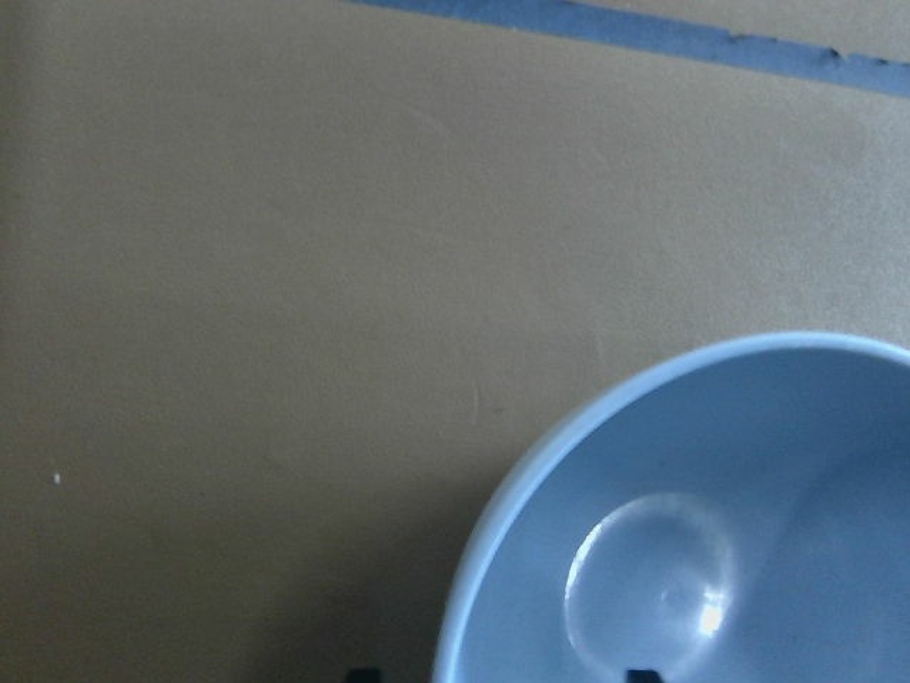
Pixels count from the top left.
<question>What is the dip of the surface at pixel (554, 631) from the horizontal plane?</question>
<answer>Roughly 29°.</answer>
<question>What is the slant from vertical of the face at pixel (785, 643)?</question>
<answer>Roughly 78°.</answer>
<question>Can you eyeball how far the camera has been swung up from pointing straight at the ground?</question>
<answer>Roughly 9°.</answer>
